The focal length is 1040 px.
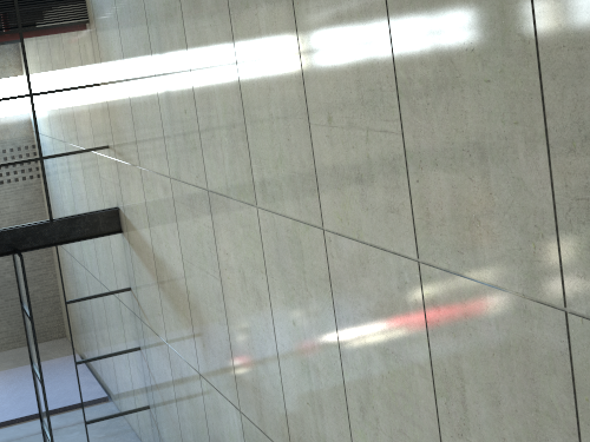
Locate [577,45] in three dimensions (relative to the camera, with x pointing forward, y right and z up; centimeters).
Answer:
(452, 121, 76)

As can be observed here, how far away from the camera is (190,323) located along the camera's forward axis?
11.8m

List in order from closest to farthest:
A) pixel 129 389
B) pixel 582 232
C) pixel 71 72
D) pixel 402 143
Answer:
pixel 582 232, pixel 402 143, pixel 71 72, pixel 129 389

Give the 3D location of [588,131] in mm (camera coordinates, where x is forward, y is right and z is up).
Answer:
(4583, 1263, 393)

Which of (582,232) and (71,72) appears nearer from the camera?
(582,232)

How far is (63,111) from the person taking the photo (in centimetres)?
1404

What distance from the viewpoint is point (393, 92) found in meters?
6.16

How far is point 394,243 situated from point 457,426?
1.15 metres

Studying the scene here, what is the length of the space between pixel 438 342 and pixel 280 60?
258 centimetres

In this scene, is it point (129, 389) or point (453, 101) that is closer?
point (453, 101)

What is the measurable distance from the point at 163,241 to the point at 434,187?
682 centimetres

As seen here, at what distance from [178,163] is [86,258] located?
400 cm

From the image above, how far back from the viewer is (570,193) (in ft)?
15.7

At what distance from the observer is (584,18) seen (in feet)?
14.6

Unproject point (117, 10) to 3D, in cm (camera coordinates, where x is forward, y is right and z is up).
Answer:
(1230, -215, 256)

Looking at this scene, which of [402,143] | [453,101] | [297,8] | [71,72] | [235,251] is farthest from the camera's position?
[71,72]

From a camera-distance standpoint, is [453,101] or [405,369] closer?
[453,101]

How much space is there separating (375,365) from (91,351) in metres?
8.22

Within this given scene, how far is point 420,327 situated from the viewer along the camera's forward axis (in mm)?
6459

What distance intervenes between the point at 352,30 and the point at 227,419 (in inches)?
228

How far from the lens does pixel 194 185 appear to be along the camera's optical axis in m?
10.6

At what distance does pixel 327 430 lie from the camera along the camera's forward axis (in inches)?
328

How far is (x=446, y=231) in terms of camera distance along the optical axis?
19.4 feet
